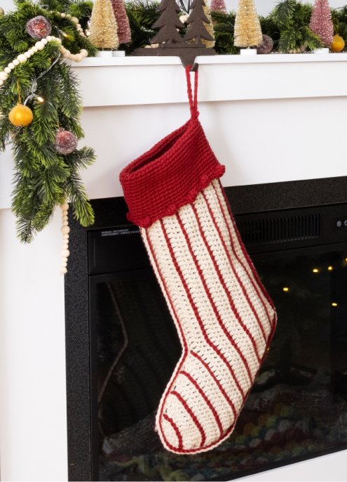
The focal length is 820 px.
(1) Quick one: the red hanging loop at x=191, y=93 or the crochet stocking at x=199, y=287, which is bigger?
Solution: The crochet stocking.
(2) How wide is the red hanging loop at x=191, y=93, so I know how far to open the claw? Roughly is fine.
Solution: 12 millimetres.
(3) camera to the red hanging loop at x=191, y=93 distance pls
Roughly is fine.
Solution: 1115 millimetres.
